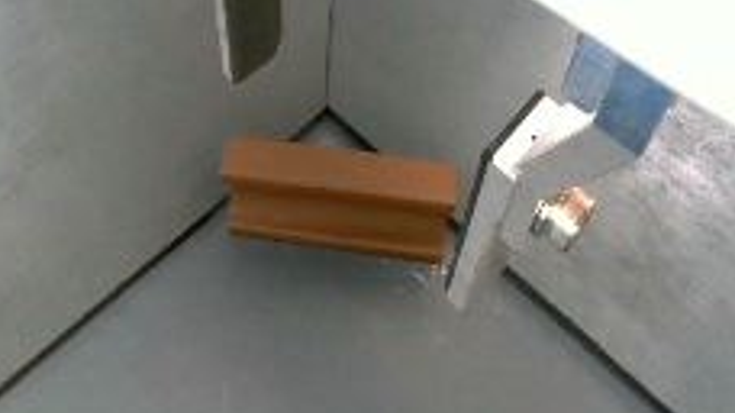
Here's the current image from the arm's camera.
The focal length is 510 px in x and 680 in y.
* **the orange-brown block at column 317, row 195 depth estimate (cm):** 33
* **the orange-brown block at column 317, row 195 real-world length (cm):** 14
